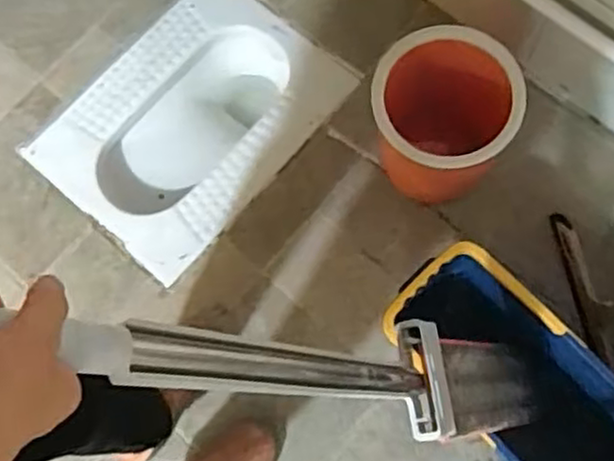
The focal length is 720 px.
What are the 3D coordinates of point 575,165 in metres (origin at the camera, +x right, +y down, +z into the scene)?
(0.464, -0.111, 1.224)

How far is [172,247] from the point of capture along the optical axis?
4.172 feet

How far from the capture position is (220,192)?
1.28 m

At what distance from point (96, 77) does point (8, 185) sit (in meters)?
0.25

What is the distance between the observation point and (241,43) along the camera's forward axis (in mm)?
1362

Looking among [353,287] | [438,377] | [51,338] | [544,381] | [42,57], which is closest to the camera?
[51,338]

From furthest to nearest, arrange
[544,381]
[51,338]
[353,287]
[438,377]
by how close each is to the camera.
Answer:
[353,287] > [544,381] > [438,377] > [51,338]

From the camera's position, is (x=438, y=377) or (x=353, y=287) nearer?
(x=438, y=377)

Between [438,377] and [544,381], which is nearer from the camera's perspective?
[438,377]

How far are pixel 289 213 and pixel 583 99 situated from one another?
543 mm

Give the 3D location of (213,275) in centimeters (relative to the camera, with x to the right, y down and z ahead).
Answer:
(-16.0, 7.7, 126.4)

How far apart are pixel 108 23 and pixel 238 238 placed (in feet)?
1.60

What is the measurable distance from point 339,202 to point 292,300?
18.9cm

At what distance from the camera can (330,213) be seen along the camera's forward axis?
1.27m

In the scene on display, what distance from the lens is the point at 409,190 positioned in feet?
4.08

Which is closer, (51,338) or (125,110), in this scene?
(51,338)

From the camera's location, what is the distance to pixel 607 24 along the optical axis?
1.02 meters

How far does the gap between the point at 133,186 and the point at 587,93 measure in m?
0.84

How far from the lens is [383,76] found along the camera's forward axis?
3.296 ft

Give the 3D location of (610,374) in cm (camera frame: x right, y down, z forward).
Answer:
(42.0, 19.9, 99.1)

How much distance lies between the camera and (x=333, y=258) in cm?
124.9

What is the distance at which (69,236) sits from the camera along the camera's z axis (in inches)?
49.97

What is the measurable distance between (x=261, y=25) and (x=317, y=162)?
29.0 centimetres
